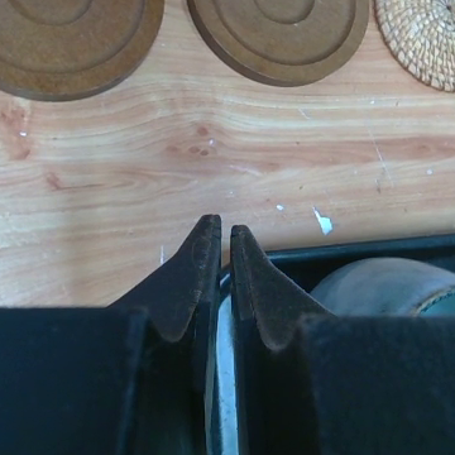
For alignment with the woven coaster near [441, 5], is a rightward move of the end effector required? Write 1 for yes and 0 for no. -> 1
